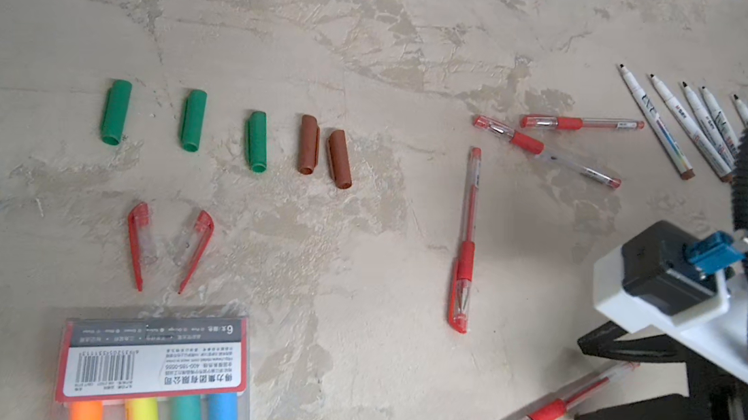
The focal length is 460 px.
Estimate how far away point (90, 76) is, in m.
0.31
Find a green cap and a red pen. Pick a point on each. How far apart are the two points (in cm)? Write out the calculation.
Green cap: pixel (258, 116), depth ~ 32.4 cm
Red pen: pixel (463, 275), depth ~ 32.6 cm
Gap across the image ~ 17.9 cm
Depth gap = 32.6 - 32.4 = 0.2 cm
Distance = sqrt(gap across the image**2 + depth gap**2) = sqrt(17.9**2 + 0.2**2) = 17.9 cm
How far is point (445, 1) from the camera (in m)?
0.45
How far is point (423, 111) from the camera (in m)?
0.39
